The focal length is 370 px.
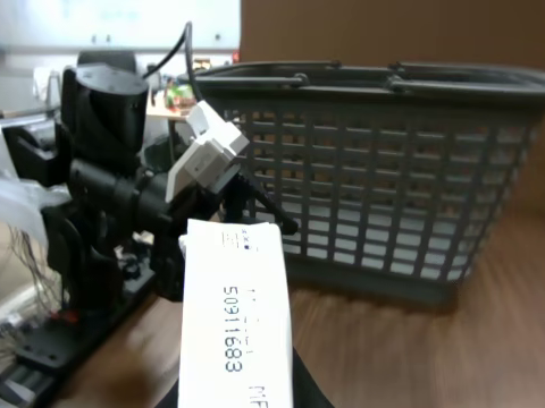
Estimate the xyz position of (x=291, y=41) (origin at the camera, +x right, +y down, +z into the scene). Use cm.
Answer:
(4.1, -36.8, 83.2)

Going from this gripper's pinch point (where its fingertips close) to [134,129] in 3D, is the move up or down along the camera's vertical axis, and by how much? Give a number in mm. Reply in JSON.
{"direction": "up", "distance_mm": 98}

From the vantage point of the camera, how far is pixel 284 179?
1.522 feet

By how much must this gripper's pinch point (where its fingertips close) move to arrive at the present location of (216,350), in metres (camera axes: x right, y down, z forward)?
(-0.005, -0.005, -0.022)

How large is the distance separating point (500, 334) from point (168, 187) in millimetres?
422

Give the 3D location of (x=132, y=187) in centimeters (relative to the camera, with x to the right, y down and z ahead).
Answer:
(-12.3, -1.4, 31.5)

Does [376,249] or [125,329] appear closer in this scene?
[125,329]

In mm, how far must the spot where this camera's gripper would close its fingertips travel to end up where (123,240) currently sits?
313

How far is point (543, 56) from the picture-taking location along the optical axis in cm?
70.0

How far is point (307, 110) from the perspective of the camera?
1.328ft

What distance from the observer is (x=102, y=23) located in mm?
2658

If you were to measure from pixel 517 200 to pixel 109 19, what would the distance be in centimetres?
286.8

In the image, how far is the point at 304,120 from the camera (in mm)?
414

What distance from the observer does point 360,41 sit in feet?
2.581

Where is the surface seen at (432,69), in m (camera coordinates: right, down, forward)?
(0.252, -0.213, 0.598)

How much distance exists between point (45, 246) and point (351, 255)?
0.370 meters

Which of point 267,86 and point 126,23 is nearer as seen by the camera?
point 267,86

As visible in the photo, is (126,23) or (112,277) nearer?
(112,277)

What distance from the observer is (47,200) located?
39.0 centimetres

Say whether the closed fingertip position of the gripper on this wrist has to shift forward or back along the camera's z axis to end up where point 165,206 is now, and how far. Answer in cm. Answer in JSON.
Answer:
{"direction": "forward", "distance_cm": 20.8}

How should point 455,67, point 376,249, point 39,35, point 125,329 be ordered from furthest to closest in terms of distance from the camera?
point 39,35 → point 455,67 → point 376,249 → point 125,329

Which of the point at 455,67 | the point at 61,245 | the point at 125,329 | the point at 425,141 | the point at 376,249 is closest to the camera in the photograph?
the point at 61,245

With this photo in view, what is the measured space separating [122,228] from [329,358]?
261 millimetres

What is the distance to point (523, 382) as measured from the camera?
39.3cm

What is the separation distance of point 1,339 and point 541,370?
1.913 ft

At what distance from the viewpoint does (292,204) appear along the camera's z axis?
19.44 inches

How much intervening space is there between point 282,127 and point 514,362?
363 mm
